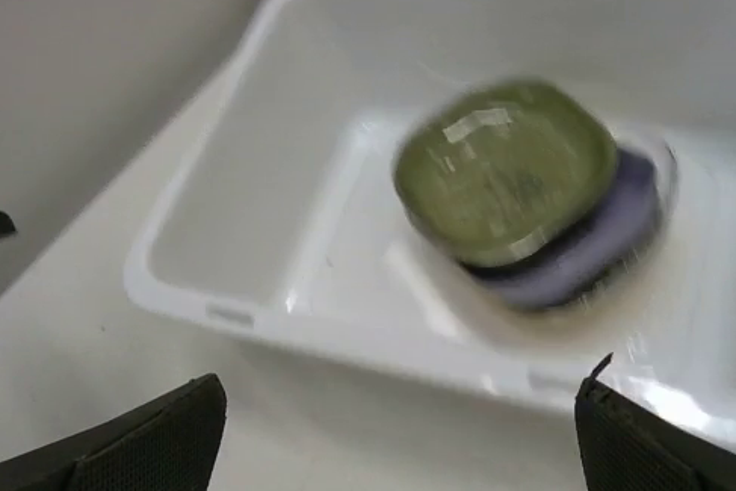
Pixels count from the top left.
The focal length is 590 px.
1. Do you know how wide the glossy green plate at column 511, row 163 is, in centimeters? Round it. Write numbers in words.
Fourteen centimetres
2. The white plastic bin at column 277, row 240 or the glossy green plate at column 511, row 163: which one is farther away from the camera?
The white plastic bin
3. Estimate, in the real 3D scene, the distance from the white plastic bin at column 277, row 240 to the glossy green plate at column 511, row 163. (Unit: centimeters) Round it. Write numbers in words.
Twenty-three centimetres
